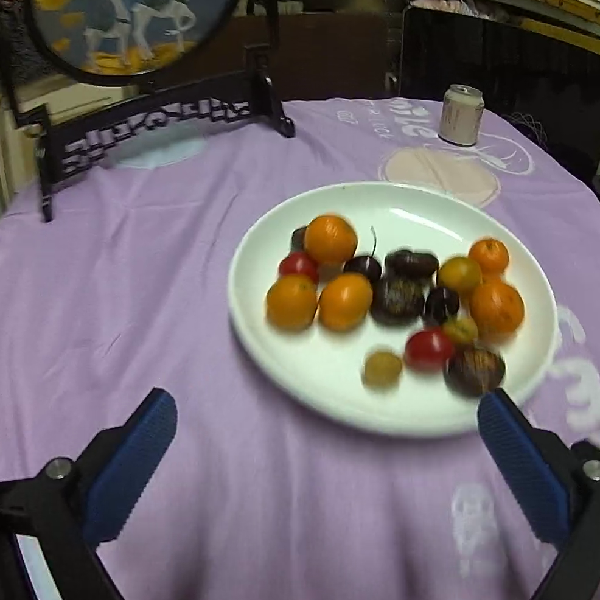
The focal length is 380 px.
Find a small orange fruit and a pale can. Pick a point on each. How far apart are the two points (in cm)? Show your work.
Small orange fruit: at (289, 300), depth: about 24.5 cm
Pale can: at (462, 113), depth: about 49.7 cm
Offset in the image plane: about 35.4 cm
Depth offset = 49.7 - 24.5 = 25.2 cm
Distance = sqrt(offset in the image plane^2 + depth offset^2) = sqrt(35.4^2 + 25.2^2) = 43.5 cm
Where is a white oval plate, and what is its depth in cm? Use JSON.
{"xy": [317, 366], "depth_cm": 24.6}
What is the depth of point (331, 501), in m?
0.187
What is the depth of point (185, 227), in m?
0.361
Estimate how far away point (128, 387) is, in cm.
22.8
